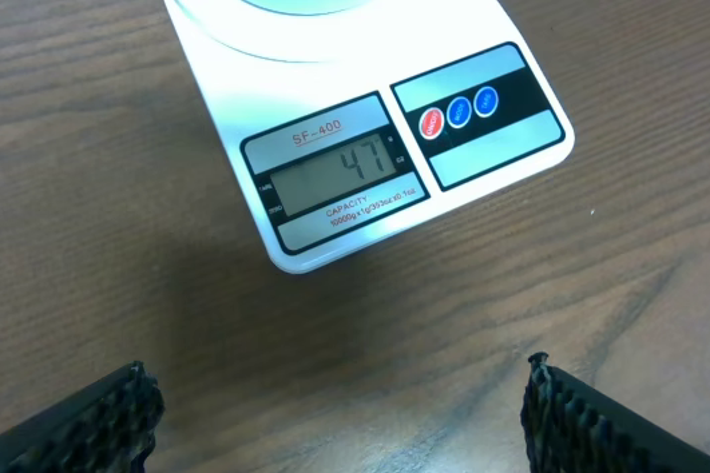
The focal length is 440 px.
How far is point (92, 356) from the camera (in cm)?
17.9
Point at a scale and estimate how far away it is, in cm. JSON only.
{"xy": [385, 110], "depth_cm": 19.7}
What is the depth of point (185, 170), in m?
0.207
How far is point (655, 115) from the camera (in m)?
0.226
